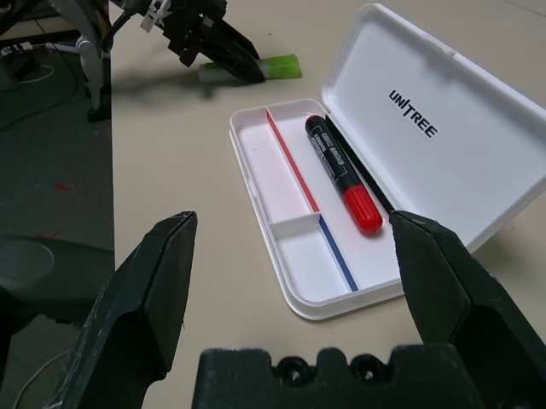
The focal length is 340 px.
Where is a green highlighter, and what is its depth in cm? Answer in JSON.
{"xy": [283, 67], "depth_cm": 36.1}
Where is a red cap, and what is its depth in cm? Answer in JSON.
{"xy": [357, 199], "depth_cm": 22.7}
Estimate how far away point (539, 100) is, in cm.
31.5
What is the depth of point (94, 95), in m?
1.51
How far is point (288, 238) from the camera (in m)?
0.22
